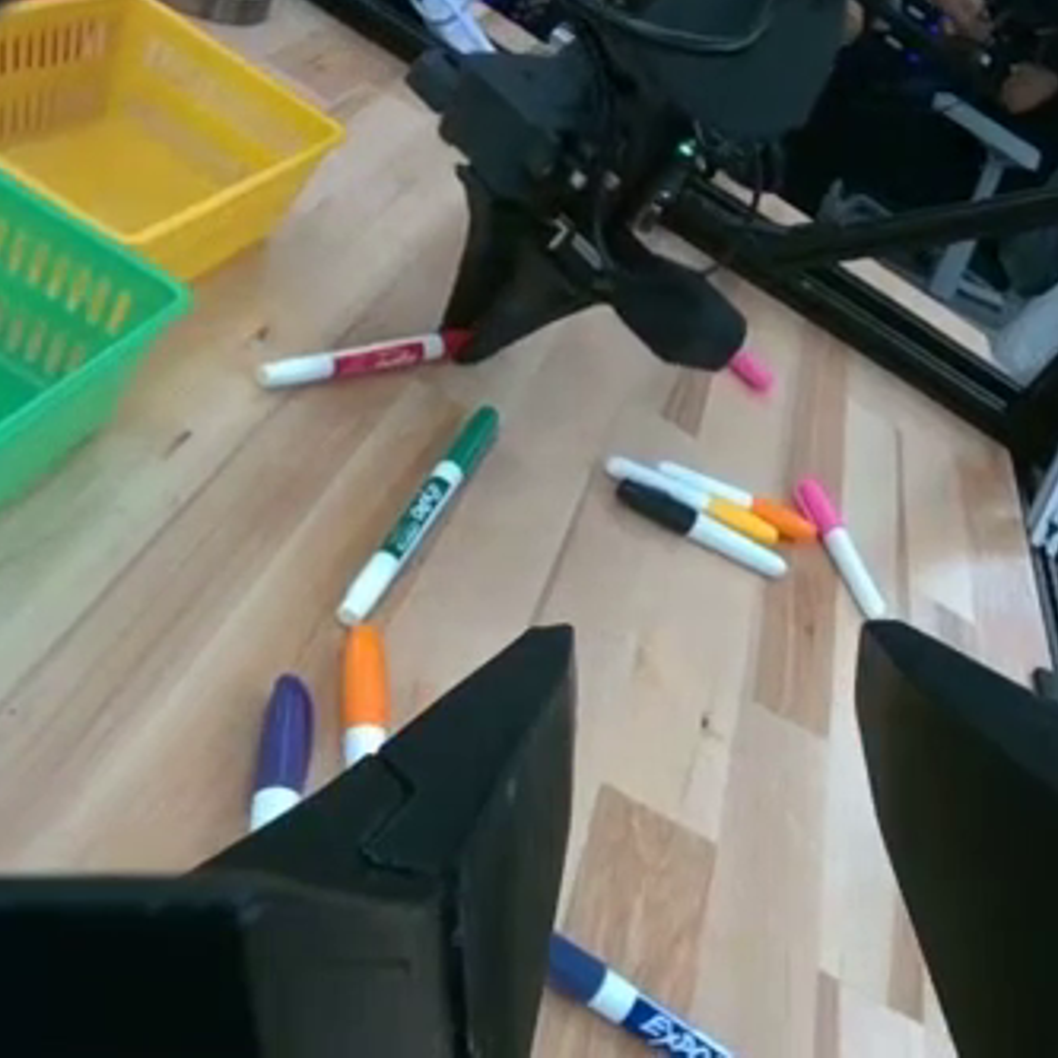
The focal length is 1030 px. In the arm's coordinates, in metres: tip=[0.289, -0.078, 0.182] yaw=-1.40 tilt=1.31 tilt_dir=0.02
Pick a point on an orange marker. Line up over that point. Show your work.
Orange marker: pixel (366, 713)
Going straight down, the gripper lands: below the picture
Offset right in the picture ≈ -0.006 m
Offset up in the picture ≈ 0.130 m
Picture right, in the arm's axes = (cos(yaw), sin(yaw)) = (cos(-1.40), sin(-1.40)) = (0.170, -0.985)
Picture up, in the arm's axes = (-sin(yaw), cos(yaw)) = (0.985, 0.170)
Move = offset right × picture right + offset up × picture up = -0.006 × (0.170, -0.985) + 0.130 × (0.985, 0.170) = (0.127, 0.028) m
Target = tip + move = (0.289, -0.078) + (0.127, 0.028) = (0.416, -0.050) m
Distance to move = √(0.127² + 0.028²) = 0.130 m
Already lined up (within 0.02 m)? 0.130 ≥ 0.02, so no
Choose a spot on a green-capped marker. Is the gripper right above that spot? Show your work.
Green-capped marker: pixel (481, 427)
Going straight down, the gripper lands: below the picture
Offset right in the picture ≈ 0.008 m
Offset up in the picture ≈ 0.284 m
Picture right, in the arm's axes = (cos(yaw), sin(yaw)) = (cos(-1.40), sin(-1.40)) = (0.170, -0.985)
Picture up, in the arm's axes = (-sin(yaw), cos(yaw)) = (0.985, 0.170)
Move = offset right × picture right + offset up × picture up = 0.008 × (0.170, -0.985) + 0.284 × (0.985, 0.170) = (0.281, 0.040) m
Target = tip + move = (0.289, -0.078) + (0.281, 0.040) = (0.570, -0.038) m
Distance to move = √(0.281² + 0.040²) = 0.284 m
Lined up (within 0.02 m)? 0.284 ≥ 0.02, so no
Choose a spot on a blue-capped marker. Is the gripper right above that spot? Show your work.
Blue-capped marker: pixel (586, 980)
Going straight down, the gripper lands: below the picture
Offset right in the picture ≈ 0.073 m
Offset up in the picture ≈ 0.070 m
Picture right, in the arm's axes = (cos(yaw), sin(yaw)) = (cos(-1.40), sin(-1.40)) = (0.170, -0.985)
Picture up, in the arm's axes = (-sin(yaw), cos(yaw)) = (0.985, 0.170)
Move = offset right × picture right + offset up × picture up = 0.073 × (0.170, -0.985) + 0.070 × (0.985, 0.170) = (0.081, -0.060) m
Target = tip + move = (0.289, -0.078) + (0.081, -0.060) = (0.370, -0.138) m
Distance to move = √(0.081² + (-0.060)²) = 0.101 m
Lined up (within 0.02 m)? 0.101 ≥ 0.02, so no
